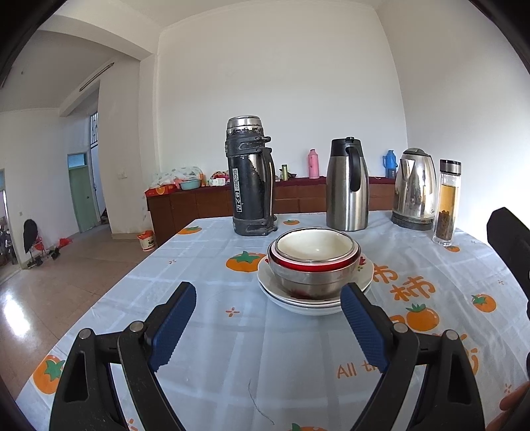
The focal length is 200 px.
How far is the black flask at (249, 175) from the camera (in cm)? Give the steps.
True size ≈ 12.4 cm
Edges: (229, 178), (275, 173)
Apparent size = √((275 - 229)² + (178 - 173)²) = 46 px
Depth = focal length × true size / apparent size = 200 × 12.4 / 46 = 53.9 cm
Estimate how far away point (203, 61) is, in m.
2.11
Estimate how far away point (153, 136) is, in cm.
250.4
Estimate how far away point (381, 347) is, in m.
0.06
